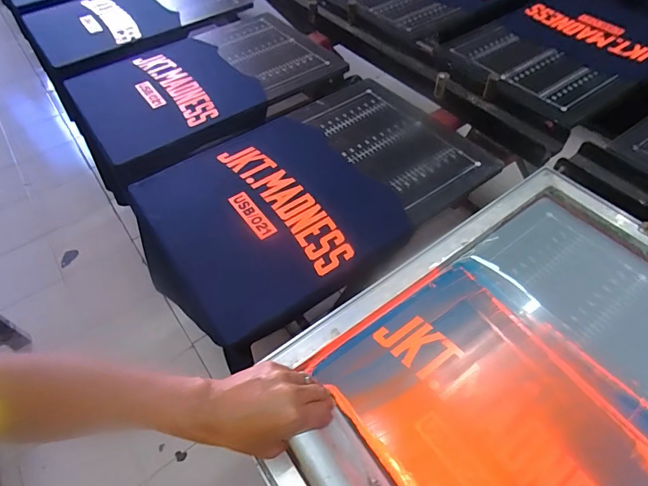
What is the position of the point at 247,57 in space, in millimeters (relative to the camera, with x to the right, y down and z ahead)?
(-194, -471, 1010)

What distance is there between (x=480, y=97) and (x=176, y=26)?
86.5cm

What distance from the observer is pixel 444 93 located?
858mm

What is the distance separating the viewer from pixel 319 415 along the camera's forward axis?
15.41 inches

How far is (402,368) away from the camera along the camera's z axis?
0.532 meters

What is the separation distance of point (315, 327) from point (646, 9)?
1622mm

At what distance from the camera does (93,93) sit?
99.2 cm

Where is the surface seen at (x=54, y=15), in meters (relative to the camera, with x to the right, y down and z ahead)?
(-0.769, -0.650, 1.134)

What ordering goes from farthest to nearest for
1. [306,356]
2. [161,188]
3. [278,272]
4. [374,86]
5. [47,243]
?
[47,243]
[374,86]
[161,188]
[278,272]
[306,356]

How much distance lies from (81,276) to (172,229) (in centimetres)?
115.5

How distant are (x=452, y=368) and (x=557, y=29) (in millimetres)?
970

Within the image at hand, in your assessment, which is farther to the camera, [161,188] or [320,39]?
[320,39]

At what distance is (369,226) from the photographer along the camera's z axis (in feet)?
2.246

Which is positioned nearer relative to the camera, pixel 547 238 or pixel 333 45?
pixel 547 238

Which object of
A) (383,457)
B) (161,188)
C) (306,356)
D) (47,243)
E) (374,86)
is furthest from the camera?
(47,243)

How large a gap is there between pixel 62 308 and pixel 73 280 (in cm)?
12.3

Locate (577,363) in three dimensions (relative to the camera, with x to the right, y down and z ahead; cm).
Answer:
(32.9, 15.6, 51.5)

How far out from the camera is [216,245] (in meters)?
0.678

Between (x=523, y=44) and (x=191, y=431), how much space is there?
1102 mm

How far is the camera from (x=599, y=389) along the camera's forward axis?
49.6 centimetres

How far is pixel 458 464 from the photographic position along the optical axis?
0.458m

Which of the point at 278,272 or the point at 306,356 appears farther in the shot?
the point at 278,272

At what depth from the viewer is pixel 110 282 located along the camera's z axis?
159.3 cm
